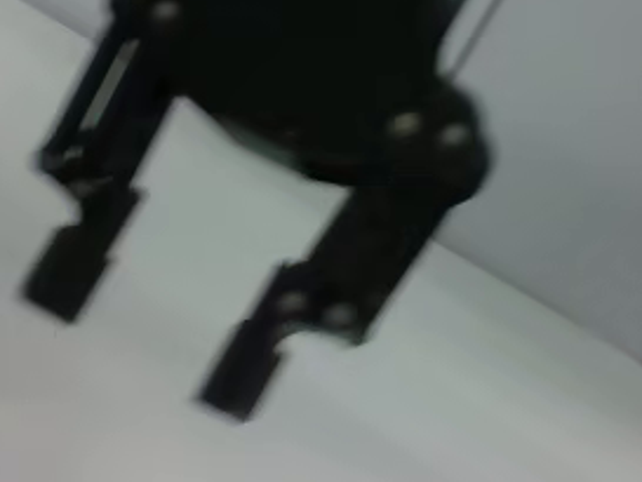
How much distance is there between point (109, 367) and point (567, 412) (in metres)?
0.299

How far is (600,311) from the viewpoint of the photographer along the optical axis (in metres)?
0.887

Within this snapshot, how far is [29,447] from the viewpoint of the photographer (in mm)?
431

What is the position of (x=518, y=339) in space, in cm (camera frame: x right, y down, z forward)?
(10.7, 5.4, 79.2)

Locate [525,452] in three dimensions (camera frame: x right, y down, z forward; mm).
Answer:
(90, 93, 647)

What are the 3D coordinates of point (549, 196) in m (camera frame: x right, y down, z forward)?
(0.138, -0.027, 0.877)

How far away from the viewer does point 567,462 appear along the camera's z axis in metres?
0.664

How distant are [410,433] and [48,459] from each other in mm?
205

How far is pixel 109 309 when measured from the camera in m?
0.549

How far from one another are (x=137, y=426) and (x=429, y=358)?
0.241 m

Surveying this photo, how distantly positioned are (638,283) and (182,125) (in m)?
0.292

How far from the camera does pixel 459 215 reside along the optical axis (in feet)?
2.913

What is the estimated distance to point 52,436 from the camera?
44.4cm

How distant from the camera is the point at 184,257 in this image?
0.640 meters

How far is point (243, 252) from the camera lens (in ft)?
2.245

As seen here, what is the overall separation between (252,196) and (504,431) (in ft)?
0.656

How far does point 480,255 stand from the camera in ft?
2.926

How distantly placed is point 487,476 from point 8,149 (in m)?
0.255
